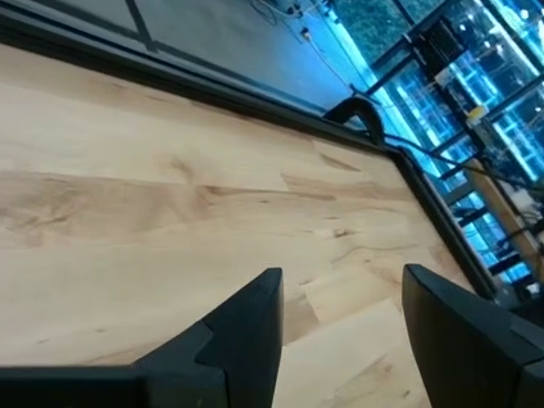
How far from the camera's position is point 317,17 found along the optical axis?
442.0 cm

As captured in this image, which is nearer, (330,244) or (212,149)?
(212,149)

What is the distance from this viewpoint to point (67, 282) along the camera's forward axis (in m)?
0.208

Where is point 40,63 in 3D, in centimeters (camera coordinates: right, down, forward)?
(-14.8, -9.0, 27.8)

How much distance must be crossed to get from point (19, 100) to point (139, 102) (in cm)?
9.1

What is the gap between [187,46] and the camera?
2.321 metres

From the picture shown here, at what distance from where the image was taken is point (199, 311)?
0.832 feet

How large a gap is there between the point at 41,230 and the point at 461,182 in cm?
213.7

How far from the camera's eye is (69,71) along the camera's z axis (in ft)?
0.961

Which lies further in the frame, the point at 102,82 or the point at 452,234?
the point at 452,234

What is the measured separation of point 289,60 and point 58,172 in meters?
3.434

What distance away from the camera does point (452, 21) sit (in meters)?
3.728

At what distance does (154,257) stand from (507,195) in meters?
2.052

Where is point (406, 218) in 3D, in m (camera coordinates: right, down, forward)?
(0.213, 0.023, 0.644)

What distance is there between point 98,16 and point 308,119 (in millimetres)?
1748

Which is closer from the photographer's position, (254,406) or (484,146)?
(254,406)

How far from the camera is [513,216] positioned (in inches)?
70.73

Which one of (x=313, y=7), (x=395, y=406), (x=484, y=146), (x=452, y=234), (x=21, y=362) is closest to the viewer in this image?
(x=21, y=362)

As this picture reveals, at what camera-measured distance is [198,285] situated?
26.4 cm

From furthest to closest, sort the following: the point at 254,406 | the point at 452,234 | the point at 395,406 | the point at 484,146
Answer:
the point at 484,146 > the point at 452,234 > the point at 395,406 > the point at 254,406

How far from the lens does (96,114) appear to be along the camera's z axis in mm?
287

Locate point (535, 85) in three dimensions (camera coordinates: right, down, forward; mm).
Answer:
(2256, -1017, 3386)

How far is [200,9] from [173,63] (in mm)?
2678
